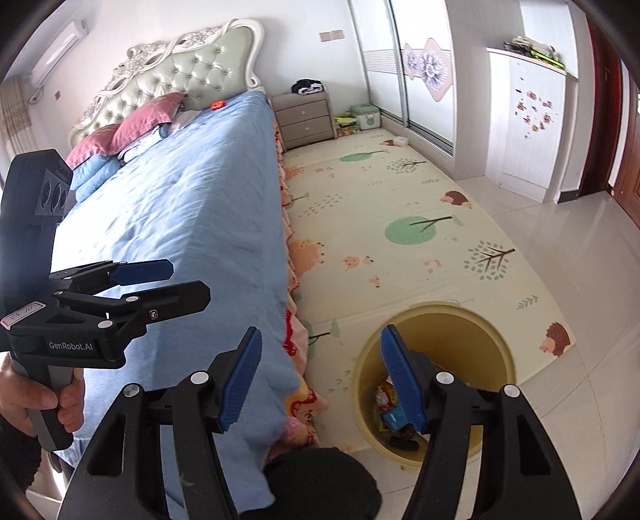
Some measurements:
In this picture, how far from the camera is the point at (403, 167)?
~123.3 cm
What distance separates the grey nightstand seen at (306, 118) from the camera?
~155.5 cm
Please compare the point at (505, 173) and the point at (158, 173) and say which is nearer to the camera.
the point at (158, 173)
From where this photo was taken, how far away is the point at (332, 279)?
~83.4 cm
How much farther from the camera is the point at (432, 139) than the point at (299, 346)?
~63.0 cm
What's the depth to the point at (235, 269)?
~33.3 cm
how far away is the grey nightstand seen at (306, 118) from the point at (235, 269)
~164.3 cm
